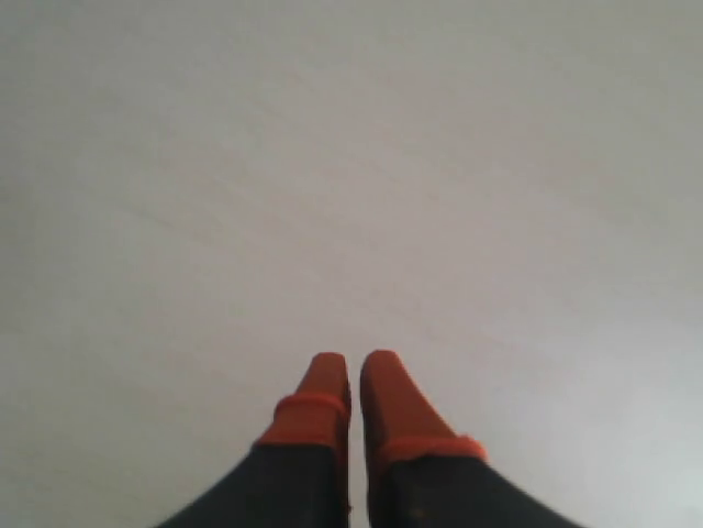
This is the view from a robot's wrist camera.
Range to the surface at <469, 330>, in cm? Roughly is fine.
approx. 24 cm

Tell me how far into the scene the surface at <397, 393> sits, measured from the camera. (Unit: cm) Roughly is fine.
approx. 10 cm

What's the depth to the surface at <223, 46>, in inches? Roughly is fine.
approx. 8 in

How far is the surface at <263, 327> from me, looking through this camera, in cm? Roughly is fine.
approx. 21 cm

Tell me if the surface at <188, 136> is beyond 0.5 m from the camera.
no

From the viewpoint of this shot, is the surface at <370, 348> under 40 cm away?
yes

